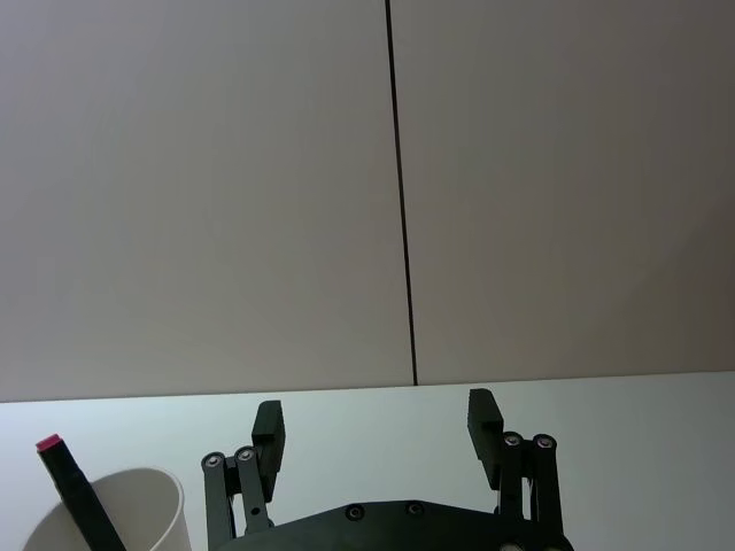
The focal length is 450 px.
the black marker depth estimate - 0.264 meters
